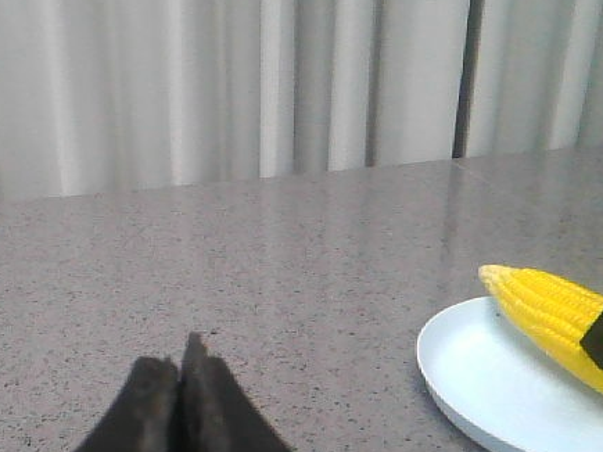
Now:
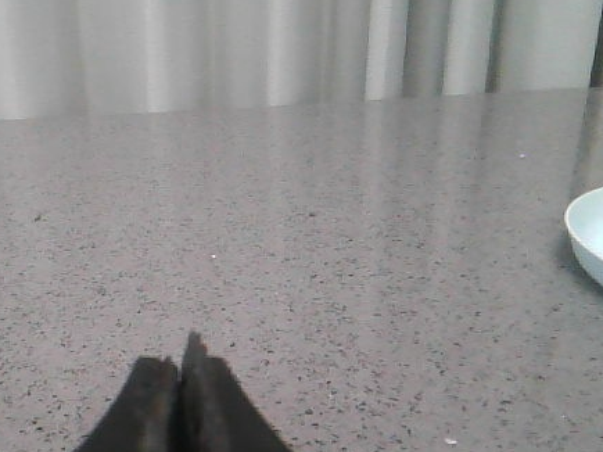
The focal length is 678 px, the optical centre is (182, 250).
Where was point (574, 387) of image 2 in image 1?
out of view
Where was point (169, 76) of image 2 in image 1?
[80, 162]
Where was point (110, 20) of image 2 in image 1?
[21, 112]
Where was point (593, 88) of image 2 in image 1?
[456, 159]
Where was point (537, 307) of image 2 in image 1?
[391, 435]
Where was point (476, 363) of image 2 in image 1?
out of view
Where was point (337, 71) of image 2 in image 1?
[235, 152]
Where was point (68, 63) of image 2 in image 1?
out of view
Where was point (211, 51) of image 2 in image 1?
[118, 137]
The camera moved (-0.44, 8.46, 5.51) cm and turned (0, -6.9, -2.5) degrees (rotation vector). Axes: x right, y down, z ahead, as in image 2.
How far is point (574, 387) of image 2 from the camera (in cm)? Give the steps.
In image 1: out of view, so can't triangulate
Depth by eye ≈ 25.9 cm
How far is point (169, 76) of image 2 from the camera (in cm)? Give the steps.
In image 1: (80, 162)
Lens distortion: small
With the camera's turn undone = (80, 162) rotated by (0, 6.9, 2.5) degrees = (166, 160)
Disparity in y = 160 - 76 = 84 px
Pixels from centre = 160 - 250 = -90 px
Depth = (focal length * move down - pixels from centre * move ahead) / disparity = (678 * 8.46 - (-90) * 5.51) / 84 = (5735.88 - (-495.9)) / 84 = 6231.78 / 84 = 74.2 cm
